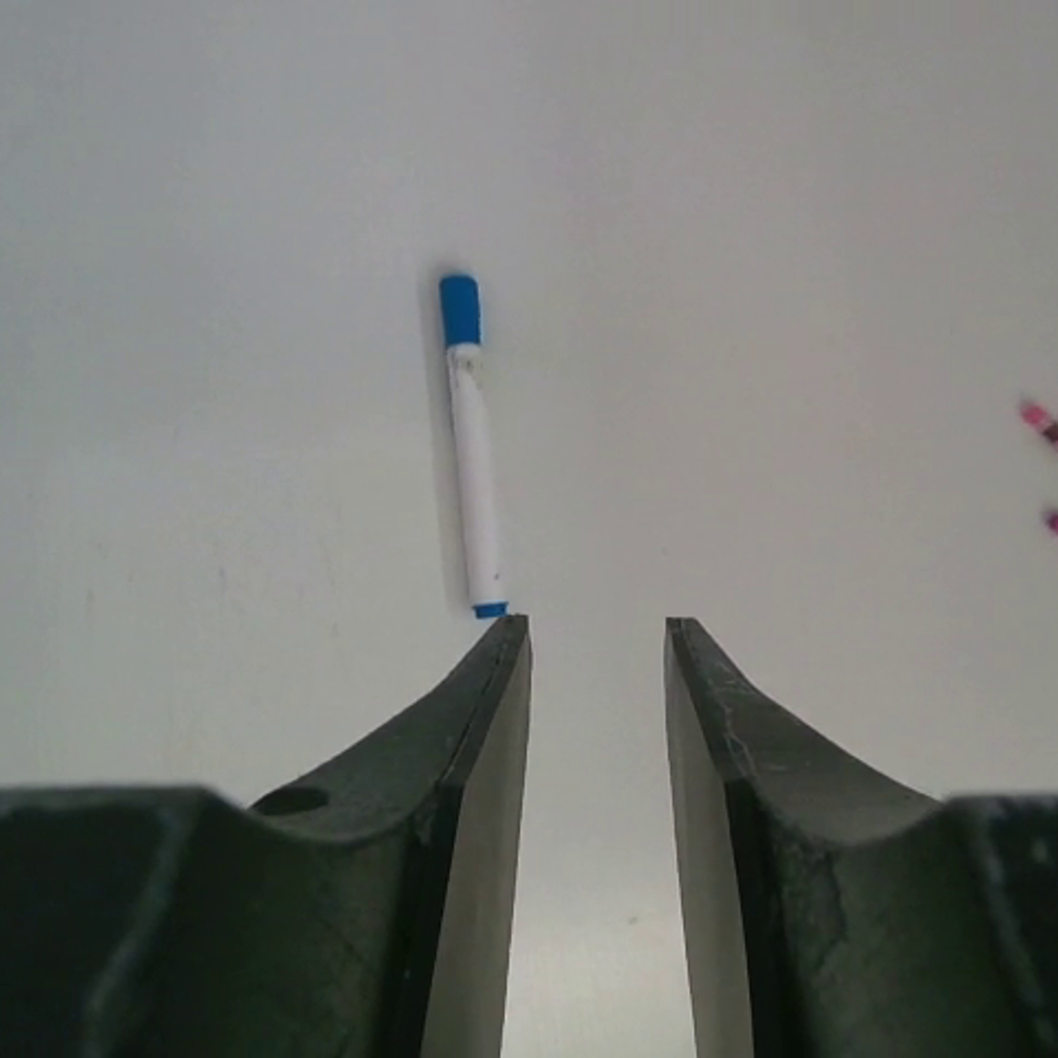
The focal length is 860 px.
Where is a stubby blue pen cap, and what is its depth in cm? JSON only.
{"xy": [457, 287], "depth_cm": 35.7}
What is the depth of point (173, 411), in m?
0.340
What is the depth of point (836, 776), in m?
0.081
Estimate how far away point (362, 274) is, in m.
0.362
